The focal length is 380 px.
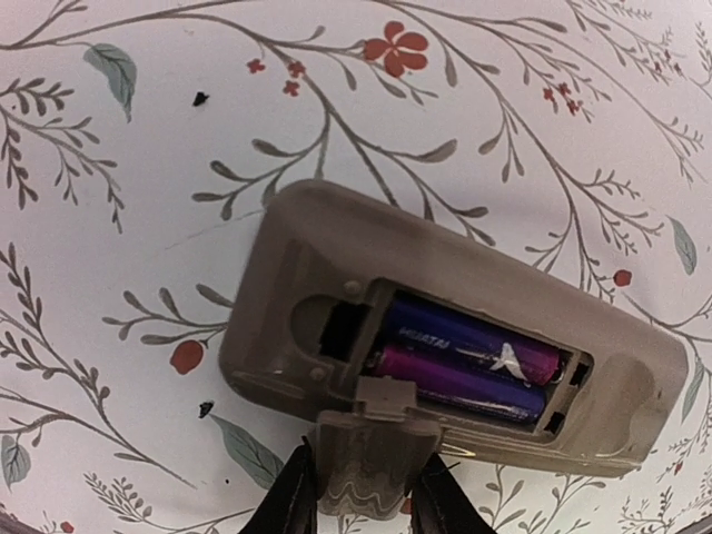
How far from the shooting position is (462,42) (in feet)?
0.270

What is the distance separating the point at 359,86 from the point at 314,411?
0.249 feet

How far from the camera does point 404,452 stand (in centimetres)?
7.2

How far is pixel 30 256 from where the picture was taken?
0.256 feet

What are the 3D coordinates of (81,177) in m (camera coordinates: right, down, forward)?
(-0.070, -0.022, 0.077)

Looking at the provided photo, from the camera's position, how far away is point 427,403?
8.1 cm

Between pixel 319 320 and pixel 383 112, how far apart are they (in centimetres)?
4.9

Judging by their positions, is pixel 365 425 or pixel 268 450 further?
pixel 268 450

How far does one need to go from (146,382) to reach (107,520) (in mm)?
67

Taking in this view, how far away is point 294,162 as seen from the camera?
0.083 meters

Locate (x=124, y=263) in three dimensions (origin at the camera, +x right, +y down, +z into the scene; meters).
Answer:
(-0.058, 0.000, 0.082)

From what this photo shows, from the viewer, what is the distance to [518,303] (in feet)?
0.256

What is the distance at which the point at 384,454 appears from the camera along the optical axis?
72 mm

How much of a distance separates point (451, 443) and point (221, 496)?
0.227ft

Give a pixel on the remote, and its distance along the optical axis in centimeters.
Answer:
[334,256], 7.5 centimeters

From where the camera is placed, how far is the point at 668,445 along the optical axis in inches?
4.50
